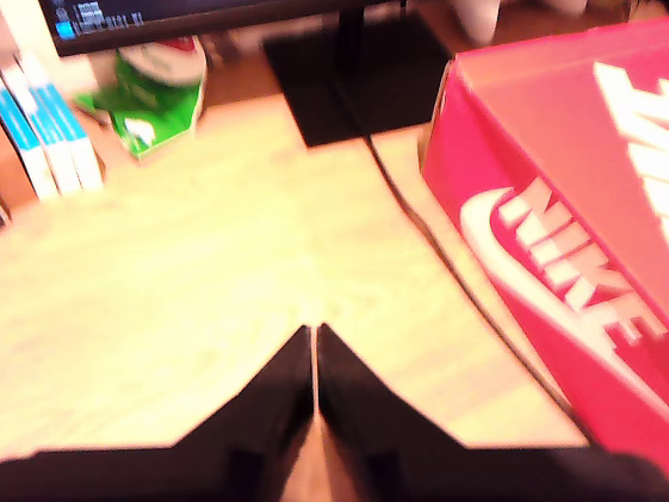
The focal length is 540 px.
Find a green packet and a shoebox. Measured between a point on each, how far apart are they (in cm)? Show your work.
Green packet: pixel (150, 113), depth ≈ 56.3 cm
Shoebox: pixel (547, 210), depth ≈ 35.5 cm
Offset across the image ≈ 33.6 cm
Depth offset = 56.3 − 35.5 = 20.8 cm
Total distance = √(offset across the image² + depth offset²) = √(33.6² + 20.8²) = 39.5 cm
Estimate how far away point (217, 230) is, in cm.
50.3
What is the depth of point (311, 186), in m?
0.543
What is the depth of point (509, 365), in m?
0.392
